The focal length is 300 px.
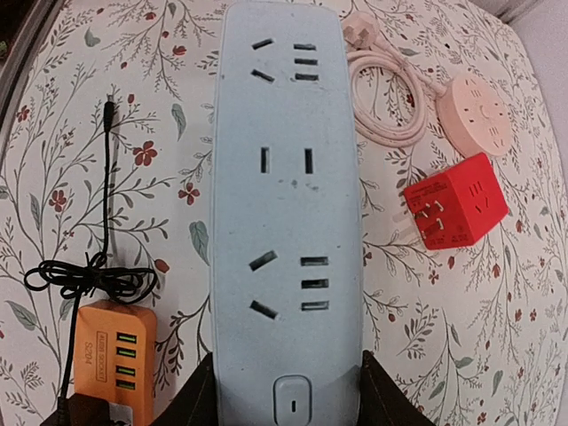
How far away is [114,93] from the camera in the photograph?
0.204 m

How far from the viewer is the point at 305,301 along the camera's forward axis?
0.271 feet

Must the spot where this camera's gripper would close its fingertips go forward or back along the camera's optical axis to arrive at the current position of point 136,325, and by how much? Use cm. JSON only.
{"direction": "forward", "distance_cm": 6.3}

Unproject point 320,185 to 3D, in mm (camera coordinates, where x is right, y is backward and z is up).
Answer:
(10, -88, 8)

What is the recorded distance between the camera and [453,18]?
335 millimetres

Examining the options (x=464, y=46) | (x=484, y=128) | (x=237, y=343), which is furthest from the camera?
(x=464, y=46)

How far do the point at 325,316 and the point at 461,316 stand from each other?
239 millimetres

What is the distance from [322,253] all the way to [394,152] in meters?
0.202

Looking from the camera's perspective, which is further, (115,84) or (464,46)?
(464,46)

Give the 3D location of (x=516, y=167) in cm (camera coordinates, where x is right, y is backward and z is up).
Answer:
(29.6, -30.6, 5.6)

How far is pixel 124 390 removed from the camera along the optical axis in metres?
0.145

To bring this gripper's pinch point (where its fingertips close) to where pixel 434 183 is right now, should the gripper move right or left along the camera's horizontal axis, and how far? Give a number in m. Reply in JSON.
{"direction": "right", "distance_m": 0.111}

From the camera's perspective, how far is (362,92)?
260 millimetres

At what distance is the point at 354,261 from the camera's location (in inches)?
3.41

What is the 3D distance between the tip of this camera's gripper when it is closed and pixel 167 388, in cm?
14.0

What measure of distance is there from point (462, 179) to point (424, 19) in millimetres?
260

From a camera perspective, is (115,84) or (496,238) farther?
(496,238)

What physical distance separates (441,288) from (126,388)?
262 mm

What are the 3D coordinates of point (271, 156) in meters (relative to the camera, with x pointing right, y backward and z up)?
(-0.004, -0.087, 0.016)

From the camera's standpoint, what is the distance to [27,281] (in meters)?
0.164

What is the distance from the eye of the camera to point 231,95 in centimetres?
8.8

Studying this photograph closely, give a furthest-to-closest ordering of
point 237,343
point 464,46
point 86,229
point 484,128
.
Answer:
point 464,46, point 484,128, point 86,229, point 237,343

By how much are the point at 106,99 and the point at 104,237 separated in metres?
0.110

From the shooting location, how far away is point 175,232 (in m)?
0.200

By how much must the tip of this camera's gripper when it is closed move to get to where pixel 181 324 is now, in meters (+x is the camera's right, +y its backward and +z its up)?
(-0.073, -0.097, -0.025)

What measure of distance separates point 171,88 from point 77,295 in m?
0.168

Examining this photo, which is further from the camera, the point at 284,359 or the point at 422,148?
the point at 422,148
